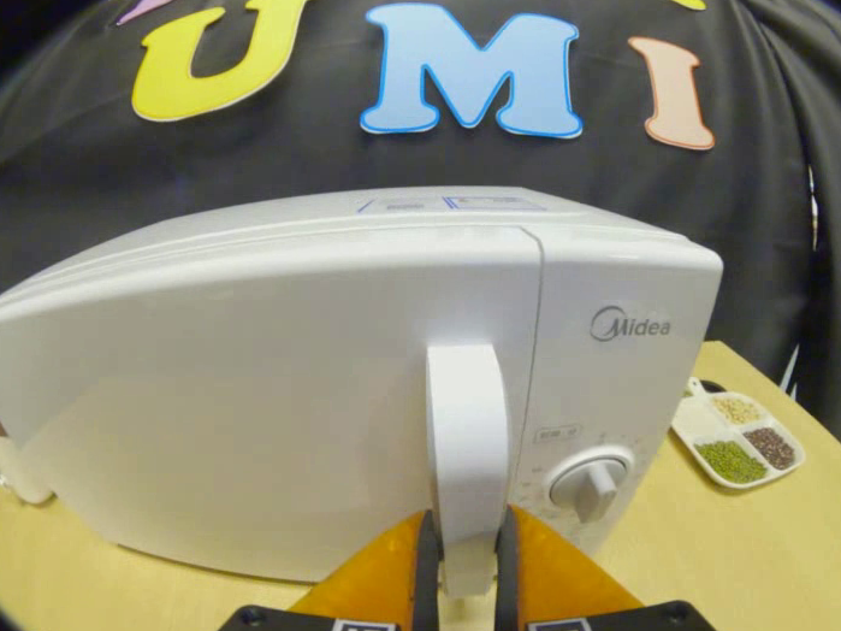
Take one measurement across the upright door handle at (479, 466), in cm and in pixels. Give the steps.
Physical size ≈ 2.0 cm
Edges: (435, 469), (508, 465)
Size in the image = √((508 − 435)² + (469 − 465)²) = 73 px
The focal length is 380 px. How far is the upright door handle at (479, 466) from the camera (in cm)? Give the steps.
Depth = focal length × physical size / size in the image = 380 × 2.0 / 73 = 10.4 cm
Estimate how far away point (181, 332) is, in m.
0.105
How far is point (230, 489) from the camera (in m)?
0.146
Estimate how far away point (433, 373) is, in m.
0.110
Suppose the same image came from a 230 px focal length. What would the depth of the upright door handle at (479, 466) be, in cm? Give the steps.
Depth = focal length × physical size / size in the image = 230 × 2.0 / 73 = 6.3 cm
